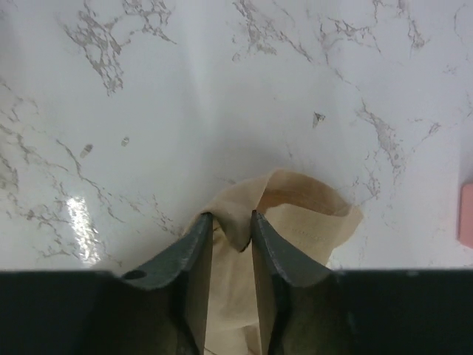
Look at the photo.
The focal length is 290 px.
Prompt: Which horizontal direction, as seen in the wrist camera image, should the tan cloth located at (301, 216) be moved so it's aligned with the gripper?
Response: left

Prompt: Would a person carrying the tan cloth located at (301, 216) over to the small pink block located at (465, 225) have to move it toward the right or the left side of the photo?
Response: right

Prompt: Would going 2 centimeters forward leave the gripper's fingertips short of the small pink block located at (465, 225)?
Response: Yep.

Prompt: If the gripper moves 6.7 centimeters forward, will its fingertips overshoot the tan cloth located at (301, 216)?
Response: Yep.

